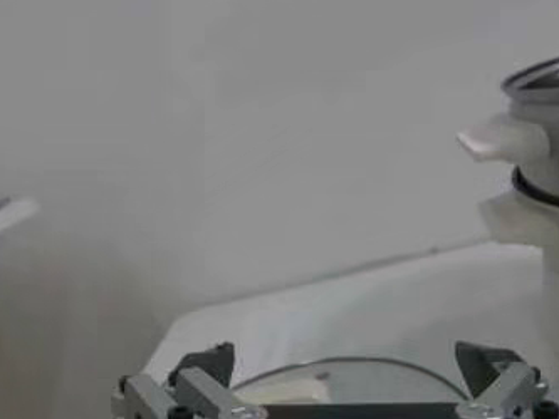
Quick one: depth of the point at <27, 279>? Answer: ~78.9 centimetres.
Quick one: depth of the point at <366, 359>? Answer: ~50.6 centimetres.
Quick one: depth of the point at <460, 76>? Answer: ~64.7 centimetres.
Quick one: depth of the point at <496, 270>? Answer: ~60.5 centimetres.
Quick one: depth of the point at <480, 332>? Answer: ~49.5 centimetres.
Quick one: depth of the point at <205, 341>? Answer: ~65.2 centimetres.
